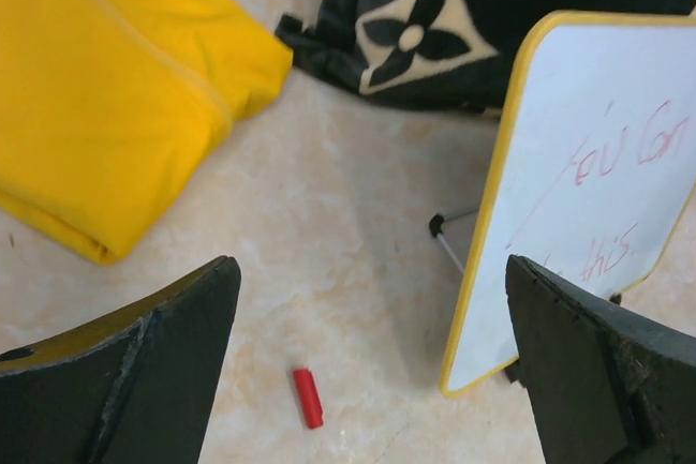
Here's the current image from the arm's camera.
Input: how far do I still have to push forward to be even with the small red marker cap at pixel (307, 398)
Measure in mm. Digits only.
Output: 26
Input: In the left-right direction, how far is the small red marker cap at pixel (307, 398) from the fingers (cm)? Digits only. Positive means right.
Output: -4.5
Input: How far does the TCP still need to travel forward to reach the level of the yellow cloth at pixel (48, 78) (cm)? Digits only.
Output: 18.4
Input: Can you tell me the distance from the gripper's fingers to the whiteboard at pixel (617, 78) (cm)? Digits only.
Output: 22.7
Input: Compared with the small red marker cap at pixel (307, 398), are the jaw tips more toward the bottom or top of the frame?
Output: top
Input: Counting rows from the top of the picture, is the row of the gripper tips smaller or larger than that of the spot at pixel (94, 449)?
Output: smaller
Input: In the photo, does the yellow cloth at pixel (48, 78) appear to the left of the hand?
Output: yes
